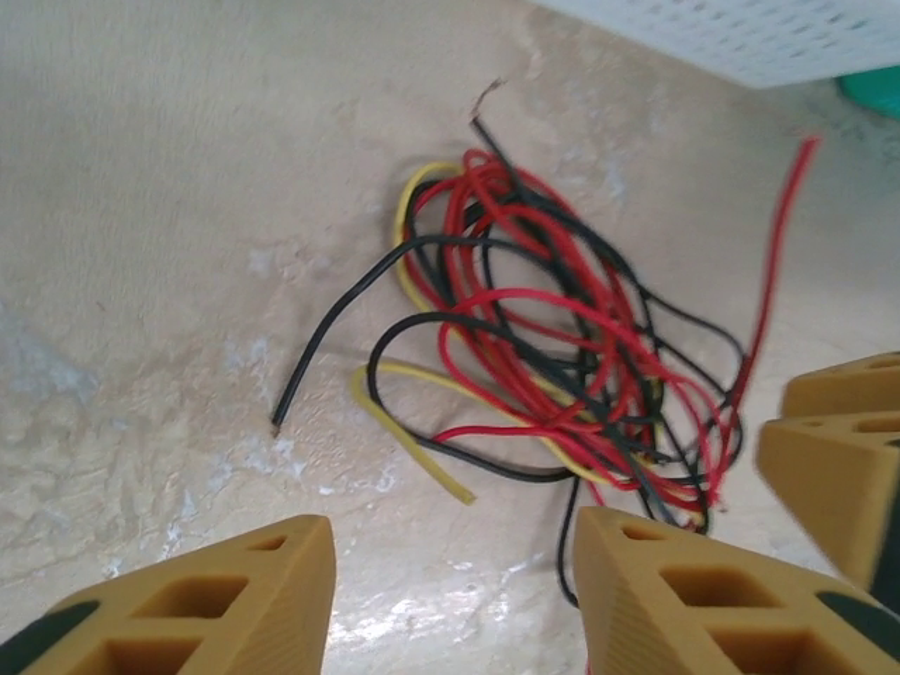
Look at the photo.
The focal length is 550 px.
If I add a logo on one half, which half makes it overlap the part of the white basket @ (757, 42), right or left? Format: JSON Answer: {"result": "right"}
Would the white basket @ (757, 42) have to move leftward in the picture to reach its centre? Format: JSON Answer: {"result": "yes"}
